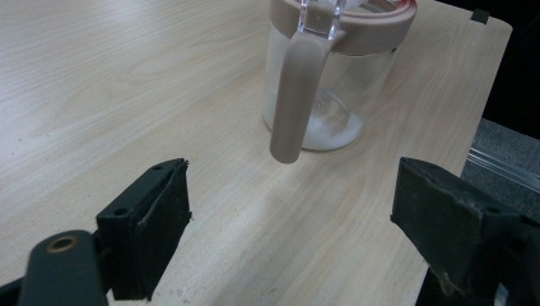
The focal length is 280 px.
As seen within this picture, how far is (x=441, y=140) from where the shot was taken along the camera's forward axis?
8.55 inches

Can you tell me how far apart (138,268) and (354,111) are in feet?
0.502

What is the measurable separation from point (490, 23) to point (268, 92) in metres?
0.392

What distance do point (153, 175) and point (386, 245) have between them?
0.437 ft

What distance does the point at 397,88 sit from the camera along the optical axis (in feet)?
0.855

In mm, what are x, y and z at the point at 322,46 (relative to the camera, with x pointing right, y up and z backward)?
(23, 46, -118)

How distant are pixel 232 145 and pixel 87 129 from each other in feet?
0.342

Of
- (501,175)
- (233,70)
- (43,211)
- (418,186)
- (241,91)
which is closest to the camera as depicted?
(418,186)

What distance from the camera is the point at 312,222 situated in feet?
0.532

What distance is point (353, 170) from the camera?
0.626ft

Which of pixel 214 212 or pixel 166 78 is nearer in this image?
pixel 214 212

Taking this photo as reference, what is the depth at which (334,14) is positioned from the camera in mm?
116

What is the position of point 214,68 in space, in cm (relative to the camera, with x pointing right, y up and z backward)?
(-5.2, 8.0, -25.9)

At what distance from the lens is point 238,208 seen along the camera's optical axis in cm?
16.5

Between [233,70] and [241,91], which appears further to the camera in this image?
[233,70]

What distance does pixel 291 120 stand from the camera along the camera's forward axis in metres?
0.138

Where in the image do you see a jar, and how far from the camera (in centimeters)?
(339, 97), 16.5 centimeters

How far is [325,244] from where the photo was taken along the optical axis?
0.154m
